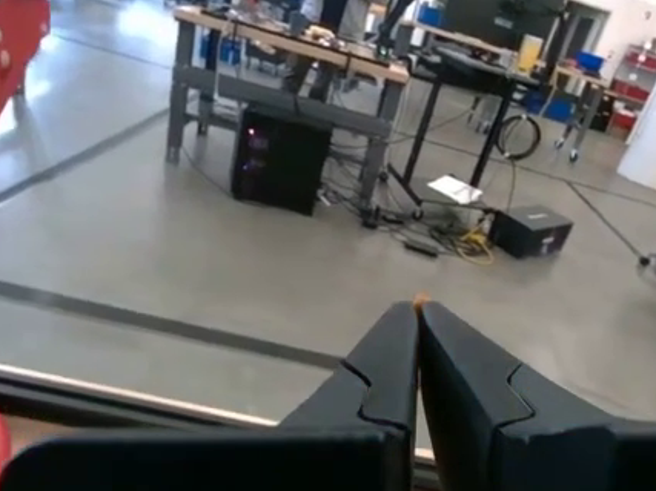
<question>please estimate depth for the point at (649, 310)
(Unit: metres) Reply in plain English.</question>
<answer>I'd estimate 2.66 metres.</answer>
<question>please estimate depth for the point at (182, 181)
(Unit: metres) Reply in plain English.</question>
<answer>I'd estimate 2.75 metres.</answer>
<question>please estimate depth for the point at (601, 387)
(Unit: metres) Reply in plain English.</question>
<answer>I'd estimate 1.96 metres.</answer>
<question>please estimate depth for the point at (94, 48)
(Unit: metres) Reply in plain English.</question>
<answer>I'd estimate 4.61 metres.</answer>
<question>please estimate depth for the point at (615, 298)
(Unit: metres) Reply in plain English.</question>
<answer>I'd estimate 2.71 metres.</answer>
<question>please estimate depth for the point at (349, 31)
(Unit: metres) Reply in plain English.</question>
<answer>I'd estimate 2.98 metres.</answer>
